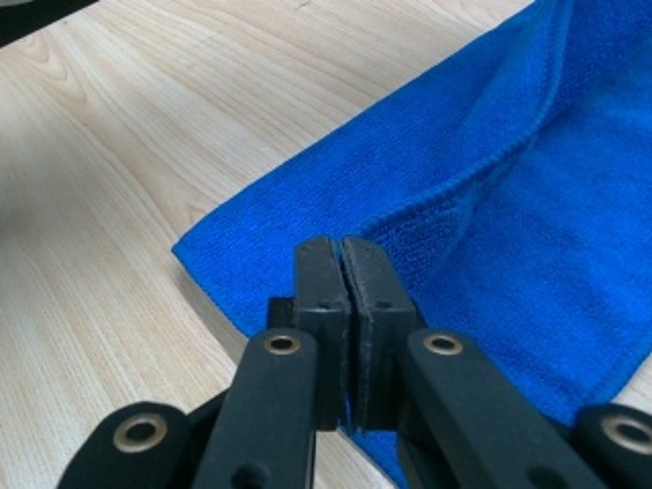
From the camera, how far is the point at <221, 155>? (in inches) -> 9.5
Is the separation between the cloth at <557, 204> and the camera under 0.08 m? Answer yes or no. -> no
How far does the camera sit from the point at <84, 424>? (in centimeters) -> 16.2
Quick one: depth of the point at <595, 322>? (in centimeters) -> 16.4
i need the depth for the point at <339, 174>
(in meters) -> 0.219
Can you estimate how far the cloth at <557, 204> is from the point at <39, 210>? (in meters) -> 0.259
